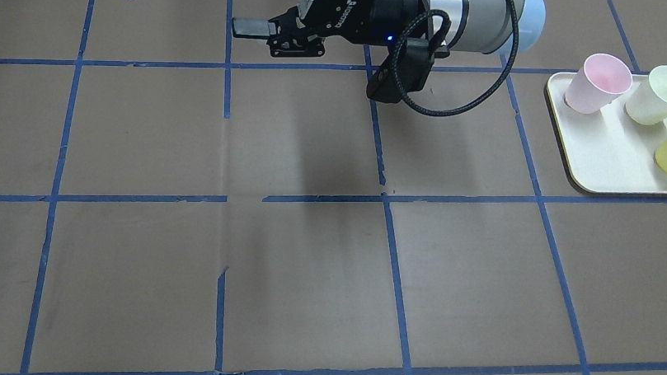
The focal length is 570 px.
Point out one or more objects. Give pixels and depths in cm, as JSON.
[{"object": "pink plastic cup", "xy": [602, 77], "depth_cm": 93.9}, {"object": "white plastic tray", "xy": [607, 152], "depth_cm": 91.7}, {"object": "pale green plastic cup", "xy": [666, 90], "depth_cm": 93.2}]
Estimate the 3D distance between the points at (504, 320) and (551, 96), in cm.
38.9
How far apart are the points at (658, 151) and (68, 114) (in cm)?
93.5
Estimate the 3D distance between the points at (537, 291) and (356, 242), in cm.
25.9
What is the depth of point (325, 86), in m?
0.955
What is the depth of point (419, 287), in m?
0.801
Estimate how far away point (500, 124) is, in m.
0.940
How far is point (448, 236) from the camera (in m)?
0.838
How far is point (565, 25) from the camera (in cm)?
104.7
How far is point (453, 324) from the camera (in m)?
0.778
